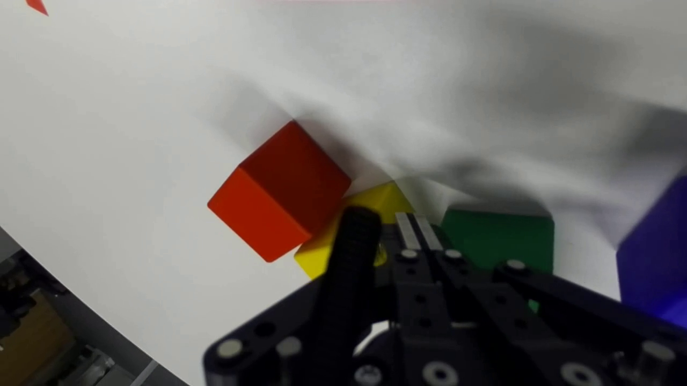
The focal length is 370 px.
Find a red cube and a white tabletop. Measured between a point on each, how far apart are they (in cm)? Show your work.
Red cube: at (278, 193), depth ≈ 18.3 cm
White tabletop: at (117, 117), depth ≈ 28.8 cm
Gap across the image ≈ 15.5 cm
Depth gap = 28.8 − 18.3 = 10.5 cm
Total distance = √(gap across the image² + depth gap²) = √(15.5² + 10.5²) = 18.7 cm
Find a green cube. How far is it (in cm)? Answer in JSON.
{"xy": [499, 236], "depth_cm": 17.4}
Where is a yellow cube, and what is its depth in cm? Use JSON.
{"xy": [384, 201], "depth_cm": 19.4}
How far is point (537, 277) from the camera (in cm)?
11.4
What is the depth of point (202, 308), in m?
0.455
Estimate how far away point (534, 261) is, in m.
0.159
